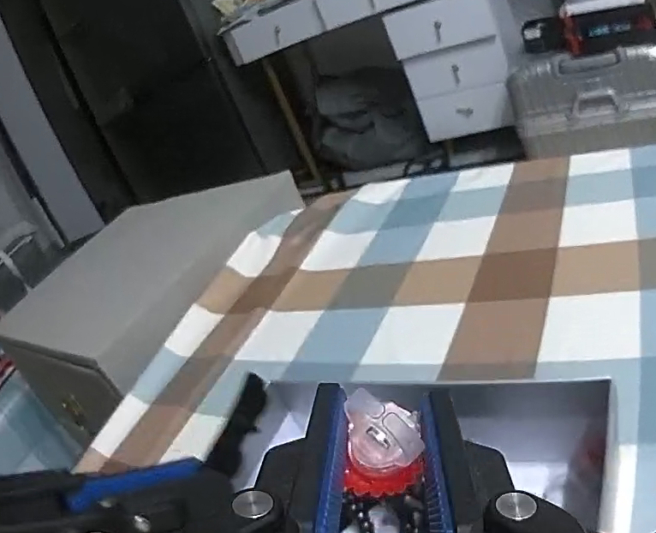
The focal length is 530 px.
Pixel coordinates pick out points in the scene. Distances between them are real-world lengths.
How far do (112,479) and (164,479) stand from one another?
2.1 cm

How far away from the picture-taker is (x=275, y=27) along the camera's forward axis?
66.81 inches

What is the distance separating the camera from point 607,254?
35.0 cm

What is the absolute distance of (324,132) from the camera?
1985 millimetres

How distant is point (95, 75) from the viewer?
2.20 meters

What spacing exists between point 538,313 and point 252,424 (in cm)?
21.8

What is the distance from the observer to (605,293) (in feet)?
1.04

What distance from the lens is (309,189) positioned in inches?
85.28

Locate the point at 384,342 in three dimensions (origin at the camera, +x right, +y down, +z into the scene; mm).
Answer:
(41, 55, 378)

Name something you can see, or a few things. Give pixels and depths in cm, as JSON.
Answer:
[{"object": "white dresser", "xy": [424, 39], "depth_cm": 151.3}]

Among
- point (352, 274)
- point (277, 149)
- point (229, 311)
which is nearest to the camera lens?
point (352, 274)

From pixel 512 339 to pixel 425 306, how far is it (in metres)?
0.09

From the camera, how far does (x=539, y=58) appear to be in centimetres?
126.0

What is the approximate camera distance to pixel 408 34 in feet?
4.99

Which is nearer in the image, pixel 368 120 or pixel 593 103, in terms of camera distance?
pixel 593 103

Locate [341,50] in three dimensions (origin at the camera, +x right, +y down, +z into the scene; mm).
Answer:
(41, -902, 2080)

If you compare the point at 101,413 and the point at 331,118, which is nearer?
the point at 101,413

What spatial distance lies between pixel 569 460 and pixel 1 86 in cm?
329.2
